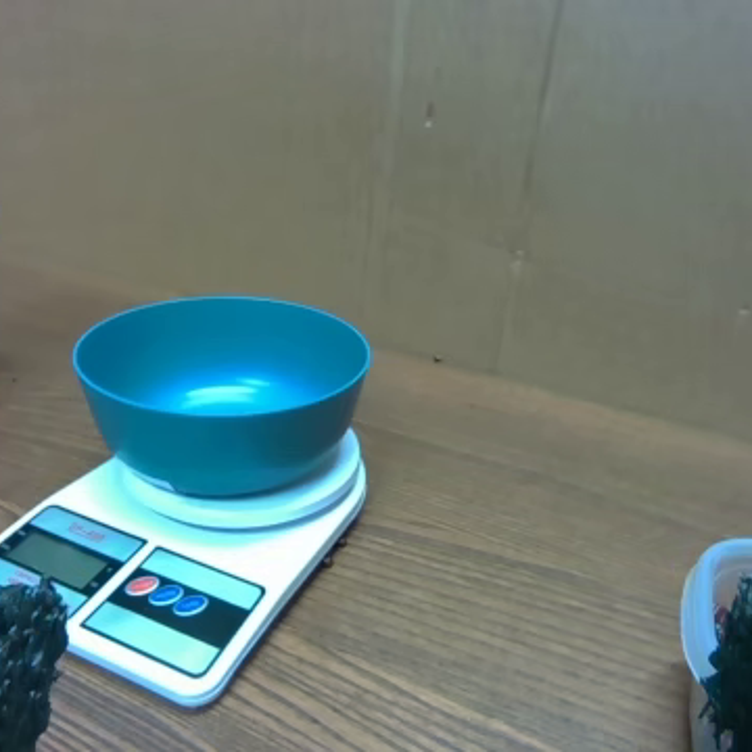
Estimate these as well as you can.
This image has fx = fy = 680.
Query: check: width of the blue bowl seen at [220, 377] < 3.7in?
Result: no
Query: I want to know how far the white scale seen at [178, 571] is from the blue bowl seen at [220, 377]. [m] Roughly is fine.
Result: 0.15
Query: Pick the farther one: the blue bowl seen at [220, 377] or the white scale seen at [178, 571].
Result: blue bowl
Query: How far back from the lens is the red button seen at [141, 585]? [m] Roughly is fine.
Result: 0.33
